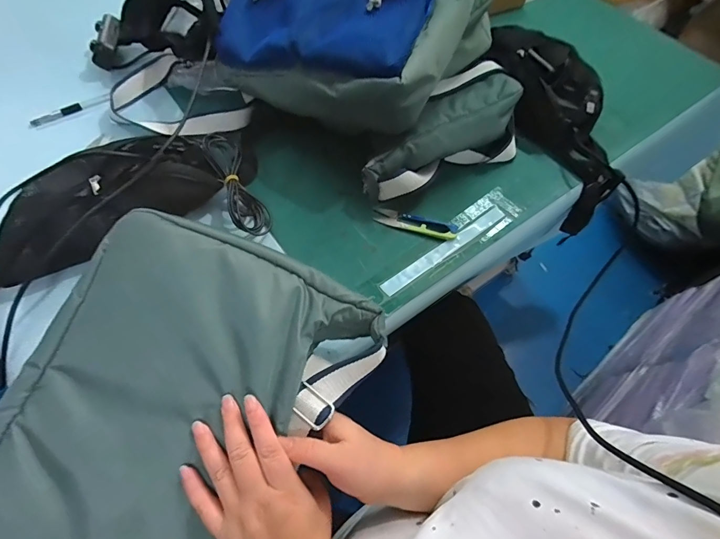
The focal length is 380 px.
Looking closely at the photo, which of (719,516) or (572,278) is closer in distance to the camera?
(719,516)

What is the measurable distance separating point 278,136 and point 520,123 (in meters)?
0.378

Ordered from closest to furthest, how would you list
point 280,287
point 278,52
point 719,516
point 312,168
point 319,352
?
point 719,516, point 280,287, point 319,352, point 278,52, point 312,168

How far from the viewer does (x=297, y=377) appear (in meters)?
0.350

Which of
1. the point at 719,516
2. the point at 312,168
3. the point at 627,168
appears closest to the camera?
the point at 719,516

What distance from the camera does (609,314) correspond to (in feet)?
4.157

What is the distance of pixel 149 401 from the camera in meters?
0.333

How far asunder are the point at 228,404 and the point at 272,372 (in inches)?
1.80

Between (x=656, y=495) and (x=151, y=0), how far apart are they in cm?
92.8

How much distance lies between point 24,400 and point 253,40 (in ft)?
1.652

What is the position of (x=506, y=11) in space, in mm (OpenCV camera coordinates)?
(318, -560, 822)

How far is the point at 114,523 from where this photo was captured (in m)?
0.310

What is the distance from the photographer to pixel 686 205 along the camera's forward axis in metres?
1.220

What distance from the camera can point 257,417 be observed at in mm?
318

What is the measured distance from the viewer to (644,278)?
1325mm

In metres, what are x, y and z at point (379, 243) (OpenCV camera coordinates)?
(0.027, -0.036, 0.512)

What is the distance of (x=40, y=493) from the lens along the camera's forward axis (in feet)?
0.988

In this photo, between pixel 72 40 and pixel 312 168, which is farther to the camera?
pixel 72 40

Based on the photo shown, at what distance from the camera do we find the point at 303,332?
360 millimetres

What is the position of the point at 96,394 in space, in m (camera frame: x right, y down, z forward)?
(-0.227, 0.107, 0.327)

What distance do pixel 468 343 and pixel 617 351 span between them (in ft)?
2.571

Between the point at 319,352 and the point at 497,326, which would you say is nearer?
the point at 319,352

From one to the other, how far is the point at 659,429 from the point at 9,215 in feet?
3.374
